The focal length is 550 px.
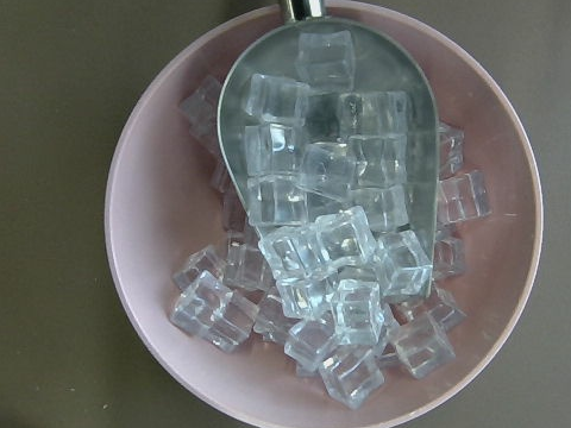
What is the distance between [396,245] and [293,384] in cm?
9.8

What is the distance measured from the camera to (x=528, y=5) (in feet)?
1.095

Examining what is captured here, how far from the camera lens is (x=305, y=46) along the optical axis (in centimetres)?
24.6

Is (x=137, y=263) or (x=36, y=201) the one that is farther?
(x=36, y=201)

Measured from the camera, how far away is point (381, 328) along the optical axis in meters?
0.265

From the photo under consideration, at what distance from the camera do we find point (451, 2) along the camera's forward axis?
33.6 centimetres

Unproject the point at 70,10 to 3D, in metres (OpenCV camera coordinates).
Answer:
(-0.134, -0.128, 0.352)

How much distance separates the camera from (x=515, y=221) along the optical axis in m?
0.263

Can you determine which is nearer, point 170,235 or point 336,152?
point 336,152

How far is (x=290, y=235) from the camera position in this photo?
0.262 metres

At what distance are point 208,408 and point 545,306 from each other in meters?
0.227

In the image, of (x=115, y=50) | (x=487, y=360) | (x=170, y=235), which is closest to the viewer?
(x=487, y=360)

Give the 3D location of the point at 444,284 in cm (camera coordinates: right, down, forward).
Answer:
(8.9, 4.0, 30.4)

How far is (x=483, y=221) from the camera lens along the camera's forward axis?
0.290 meters

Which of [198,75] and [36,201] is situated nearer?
[198,75]

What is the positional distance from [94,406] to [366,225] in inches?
9.10

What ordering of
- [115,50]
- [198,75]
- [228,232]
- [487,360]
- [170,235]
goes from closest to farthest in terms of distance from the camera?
[487,360]
[198,75]
[170,235]
[228,232]
[115,50]

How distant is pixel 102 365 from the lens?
36.2 cm

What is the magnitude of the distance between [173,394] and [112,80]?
8.09 inches

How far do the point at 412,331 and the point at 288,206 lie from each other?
9.1cm

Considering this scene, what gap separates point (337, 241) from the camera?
256mm

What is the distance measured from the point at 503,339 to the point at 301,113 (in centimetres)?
14.1

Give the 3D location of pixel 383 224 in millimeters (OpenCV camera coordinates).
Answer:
(46, 5, 257)
